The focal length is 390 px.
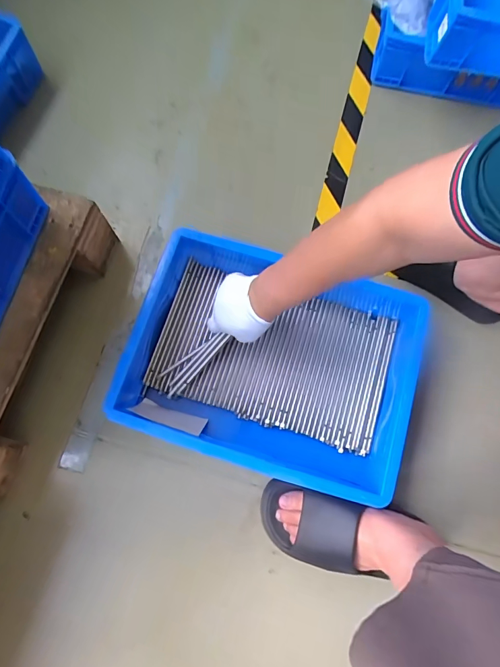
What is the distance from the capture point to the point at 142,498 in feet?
2.015

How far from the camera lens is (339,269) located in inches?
16.91

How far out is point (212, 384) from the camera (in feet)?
2.037

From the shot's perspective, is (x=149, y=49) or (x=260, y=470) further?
(x=149, y=49)

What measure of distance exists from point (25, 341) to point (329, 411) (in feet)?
1.515

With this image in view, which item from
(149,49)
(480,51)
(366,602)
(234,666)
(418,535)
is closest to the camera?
(418,535)

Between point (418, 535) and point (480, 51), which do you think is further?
point (480, 51)

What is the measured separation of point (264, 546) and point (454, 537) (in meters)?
0.299

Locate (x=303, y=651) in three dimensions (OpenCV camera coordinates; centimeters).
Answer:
(7.7, 45.5, 55.9)

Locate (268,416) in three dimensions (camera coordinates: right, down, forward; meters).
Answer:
(0.029, 0.131, 0.623)

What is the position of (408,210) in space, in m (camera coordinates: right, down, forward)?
(0.136, -0.106, 0.338)

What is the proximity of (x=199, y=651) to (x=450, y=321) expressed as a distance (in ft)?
2.126

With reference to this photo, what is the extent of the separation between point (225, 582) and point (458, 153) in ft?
2.002

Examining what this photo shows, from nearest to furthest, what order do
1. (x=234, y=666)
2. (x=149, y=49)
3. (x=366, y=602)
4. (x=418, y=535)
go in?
(x=418, y=535)
(x=234, y=666)
(x=366, y=602)
(x=149, y=49)

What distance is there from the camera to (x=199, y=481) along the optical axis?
2.037ft

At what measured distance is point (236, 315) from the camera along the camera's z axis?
0.558m

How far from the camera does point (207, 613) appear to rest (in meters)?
0.555

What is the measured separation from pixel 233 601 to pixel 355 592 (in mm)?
185

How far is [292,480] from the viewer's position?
0.529 meters

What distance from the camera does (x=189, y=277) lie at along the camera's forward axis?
68.6 cm

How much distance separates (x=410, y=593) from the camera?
37.8 cm

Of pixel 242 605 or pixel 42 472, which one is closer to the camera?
pixel 242 605

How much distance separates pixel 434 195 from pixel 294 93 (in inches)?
32.72
